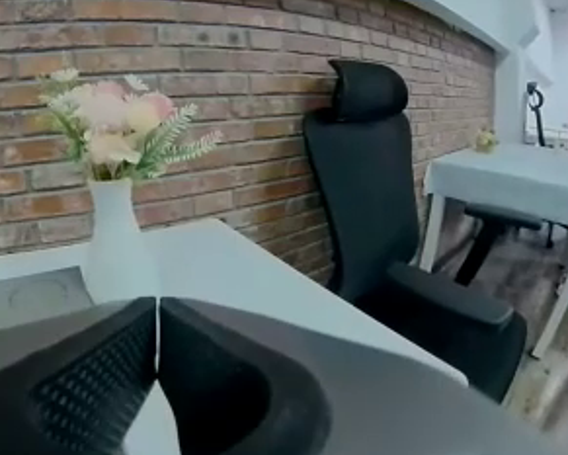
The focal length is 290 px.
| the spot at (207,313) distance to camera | 10.6 cm |
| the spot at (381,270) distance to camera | 88.9 cm |
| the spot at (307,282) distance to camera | 51.7 cm |
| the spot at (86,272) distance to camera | 33.8 cm |
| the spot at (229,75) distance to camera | 62.5 cm |
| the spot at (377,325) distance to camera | 43.1 cm |
